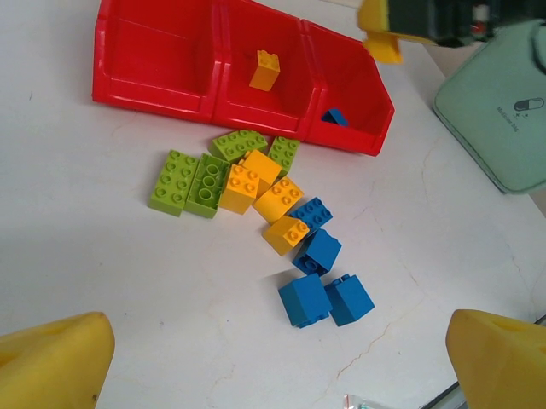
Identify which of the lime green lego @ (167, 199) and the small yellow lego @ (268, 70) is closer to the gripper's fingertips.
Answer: The lime green lego.
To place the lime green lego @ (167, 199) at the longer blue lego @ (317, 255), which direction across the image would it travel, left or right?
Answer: Right.
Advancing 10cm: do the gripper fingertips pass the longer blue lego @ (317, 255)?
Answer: Nope.
